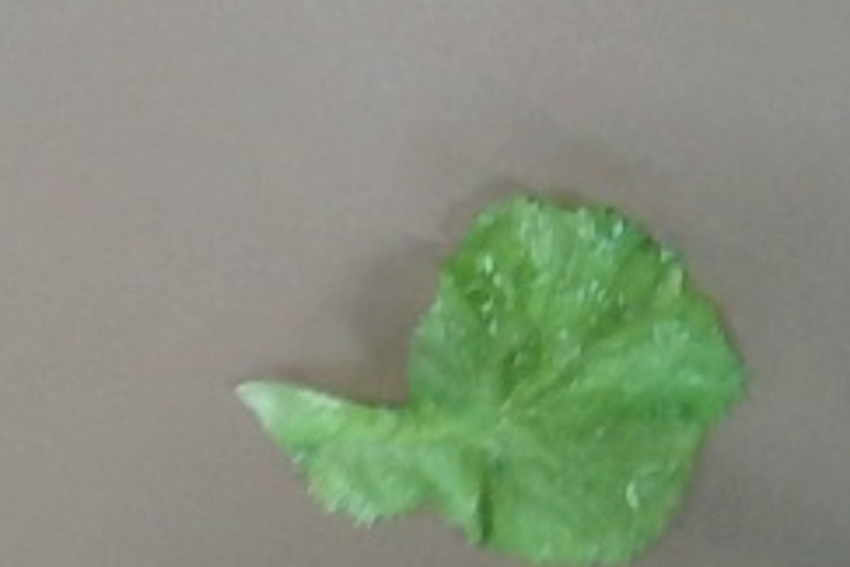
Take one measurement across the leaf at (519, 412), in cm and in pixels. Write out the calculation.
Real span: about 14.3 cm
Endpoints: (367, 523), (693, 287)
Apparent span = sqrt((693 - 367)^2 + (523 - 287)^2) = 402 px
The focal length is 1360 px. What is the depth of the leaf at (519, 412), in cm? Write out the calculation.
Distance = focal length * real span / apparent span = 1360 * 14.3 / 402 = 48.4 cm
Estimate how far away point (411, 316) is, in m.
0.482
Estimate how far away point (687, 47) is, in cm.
45.5
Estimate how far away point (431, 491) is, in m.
0.481
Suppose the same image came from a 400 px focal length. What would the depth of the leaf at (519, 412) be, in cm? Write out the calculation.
Distance = focal length * real span / apparent span = 400 * 14.3 / 402 = 14.2 cm
